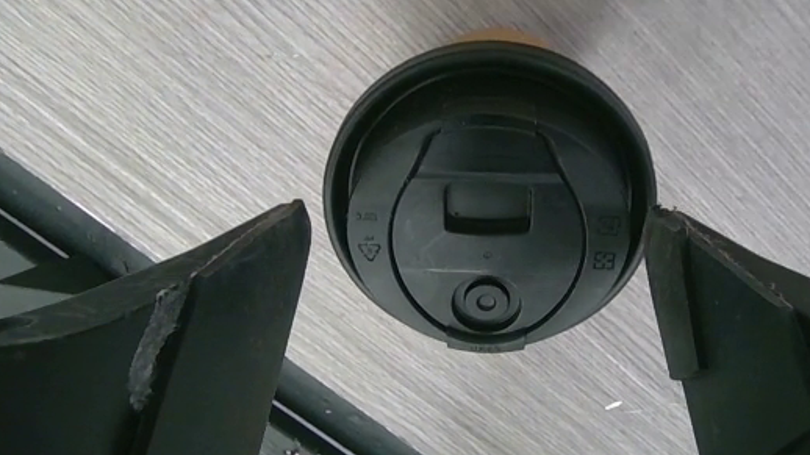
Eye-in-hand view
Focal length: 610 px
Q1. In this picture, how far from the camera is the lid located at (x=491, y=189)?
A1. 0.145 meters

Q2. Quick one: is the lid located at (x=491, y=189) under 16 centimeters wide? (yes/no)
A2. yes

